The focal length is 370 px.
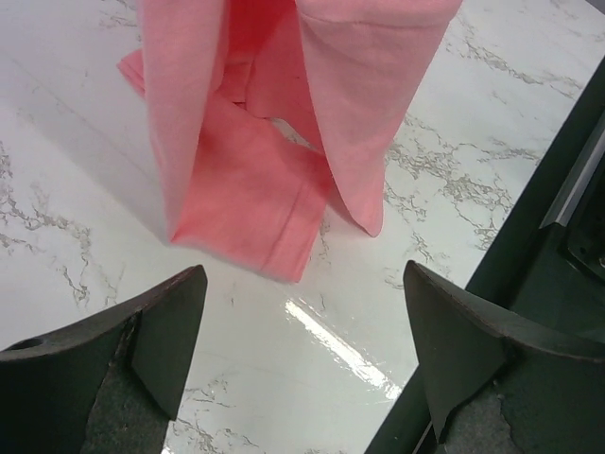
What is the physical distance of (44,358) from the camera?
0.060 meters

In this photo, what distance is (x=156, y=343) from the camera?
10.0 cm

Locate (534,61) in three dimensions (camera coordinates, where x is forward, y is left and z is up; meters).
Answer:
(0.390, -0.241, 0.178)

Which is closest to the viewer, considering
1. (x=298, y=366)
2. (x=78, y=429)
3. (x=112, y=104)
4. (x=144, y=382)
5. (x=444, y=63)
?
(x=78, y=429)

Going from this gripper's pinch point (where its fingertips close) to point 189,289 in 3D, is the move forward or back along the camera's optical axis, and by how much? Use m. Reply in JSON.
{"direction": "back", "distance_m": 0.021}

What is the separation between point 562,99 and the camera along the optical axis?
0.379 m

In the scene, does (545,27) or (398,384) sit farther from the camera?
(545,27)

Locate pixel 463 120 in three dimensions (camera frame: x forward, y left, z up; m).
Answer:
(0.340, -0.144, 0.100)

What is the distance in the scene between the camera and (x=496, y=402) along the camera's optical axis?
0.077m

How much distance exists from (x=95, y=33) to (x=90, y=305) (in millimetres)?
215

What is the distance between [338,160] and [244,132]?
9.9 cm

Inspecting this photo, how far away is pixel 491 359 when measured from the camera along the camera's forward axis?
79 millimetres

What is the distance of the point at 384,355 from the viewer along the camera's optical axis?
253 mm

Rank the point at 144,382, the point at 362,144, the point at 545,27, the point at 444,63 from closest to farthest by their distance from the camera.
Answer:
the point at 144,382 → the point at 362,144 → the point at 444,63 → the point at 545,27

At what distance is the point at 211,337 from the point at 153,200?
0.102 m

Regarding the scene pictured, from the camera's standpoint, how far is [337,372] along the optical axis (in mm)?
243

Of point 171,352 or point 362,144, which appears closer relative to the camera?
point 171,352

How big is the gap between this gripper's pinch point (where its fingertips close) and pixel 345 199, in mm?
109

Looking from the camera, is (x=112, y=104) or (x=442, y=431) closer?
(x=442, y=431)

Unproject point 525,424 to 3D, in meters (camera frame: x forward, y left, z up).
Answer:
(0.068, -0.040, -0.036)

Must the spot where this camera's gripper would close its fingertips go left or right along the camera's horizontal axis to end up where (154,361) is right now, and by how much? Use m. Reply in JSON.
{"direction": "left", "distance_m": 0.039}

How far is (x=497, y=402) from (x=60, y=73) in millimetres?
335

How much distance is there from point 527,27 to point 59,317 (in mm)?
514

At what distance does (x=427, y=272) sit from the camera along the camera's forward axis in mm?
131

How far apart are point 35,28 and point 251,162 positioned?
0.645 feet

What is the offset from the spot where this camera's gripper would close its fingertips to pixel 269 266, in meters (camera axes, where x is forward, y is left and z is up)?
(0.106, 0.024, -0.007)

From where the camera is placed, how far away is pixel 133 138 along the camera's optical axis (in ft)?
0.879
